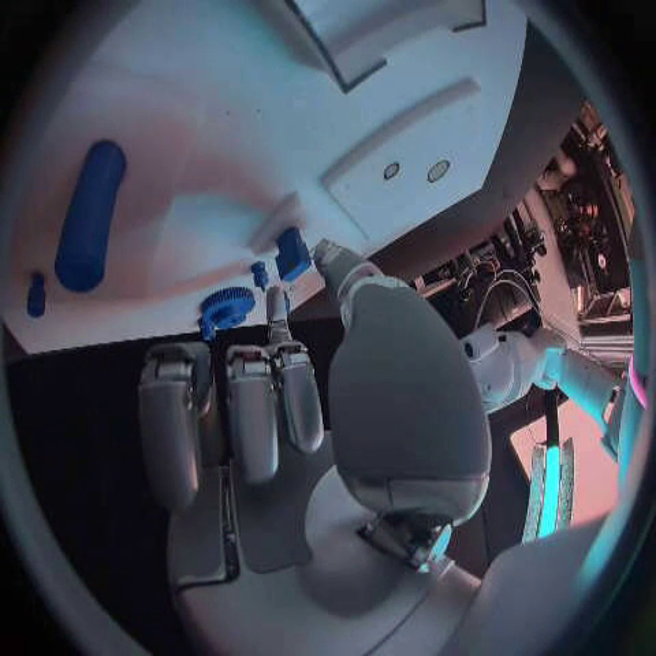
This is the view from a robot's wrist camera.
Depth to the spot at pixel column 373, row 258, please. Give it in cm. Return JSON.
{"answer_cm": 27.1}
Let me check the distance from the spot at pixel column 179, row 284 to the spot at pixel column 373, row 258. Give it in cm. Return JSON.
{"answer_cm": 25.2}
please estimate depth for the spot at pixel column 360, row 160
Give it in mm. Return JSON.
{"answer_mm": 92}
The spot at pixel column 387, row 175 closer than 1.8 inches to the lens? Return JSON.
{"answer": false}
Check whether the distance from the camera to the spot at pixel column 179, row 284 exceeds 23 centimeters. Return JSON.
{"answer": false}
